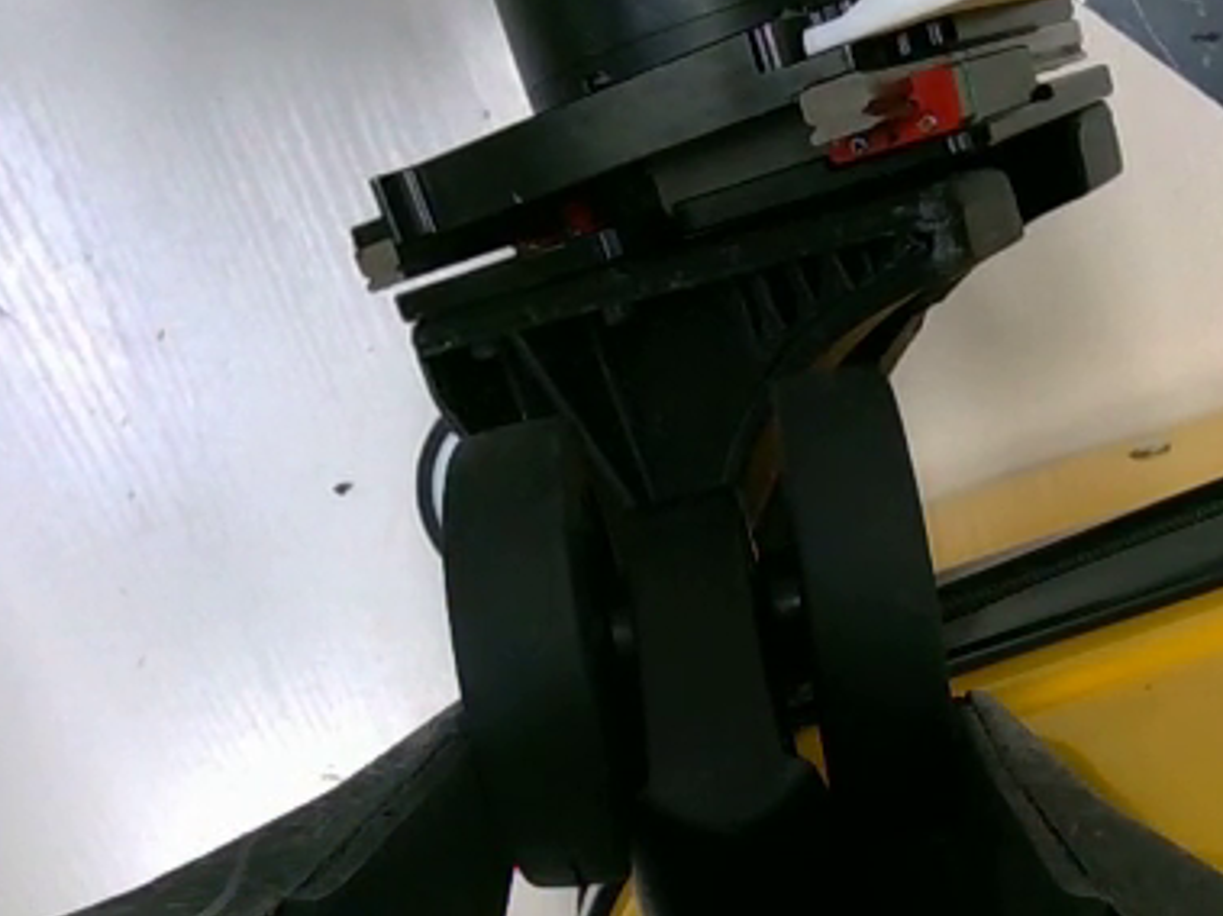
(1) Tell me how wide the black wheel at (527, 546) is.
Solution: Approximately 1.4 centimetres
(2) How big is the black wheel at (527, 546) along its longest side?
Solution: Approximately 4.6 centimetres
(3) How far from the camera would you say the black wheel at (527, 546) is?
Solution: Approximately 12.0 centimetres
